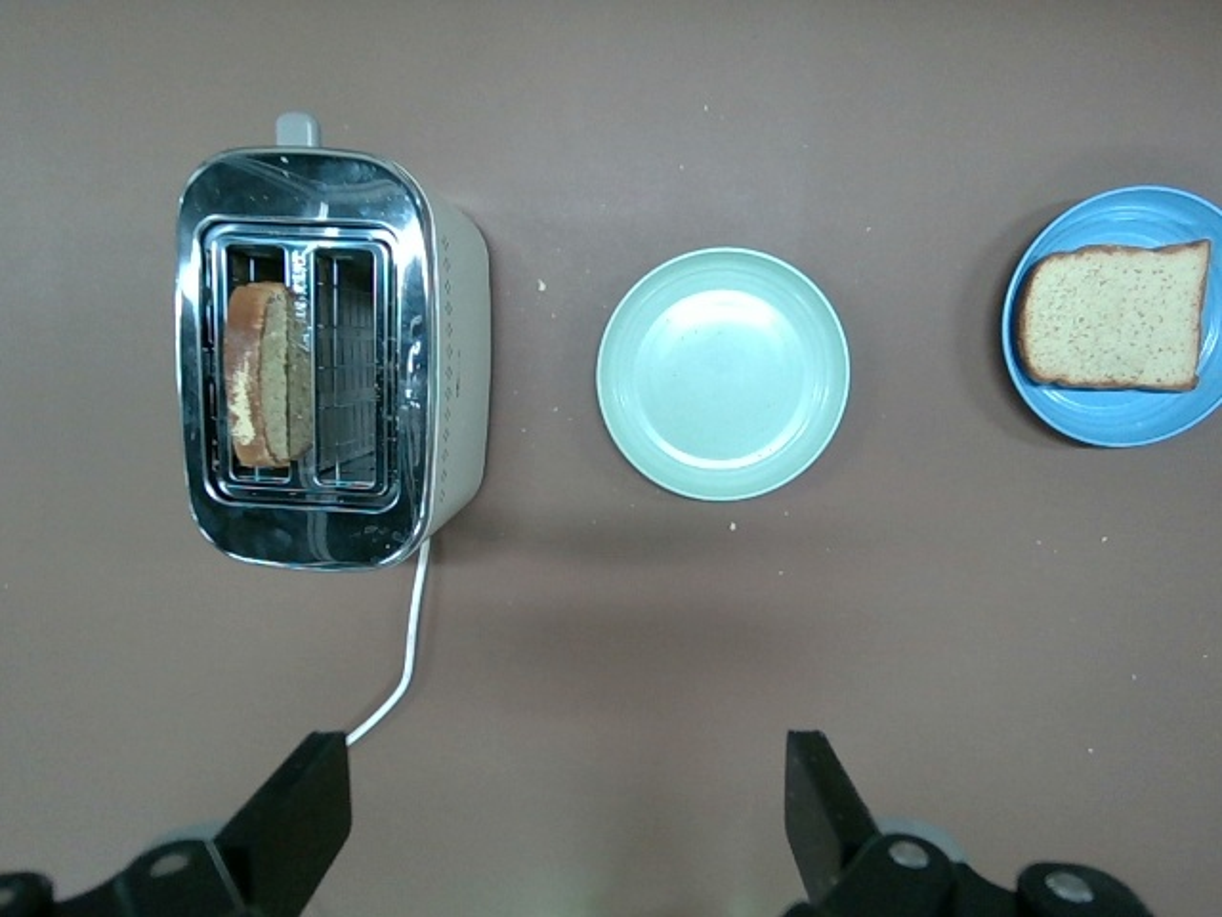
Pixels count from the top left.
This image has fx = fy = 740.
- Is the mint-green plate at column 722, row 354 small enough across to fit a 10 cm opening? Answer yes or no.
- No
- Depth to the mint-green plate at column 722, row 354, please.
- 59.8 cm
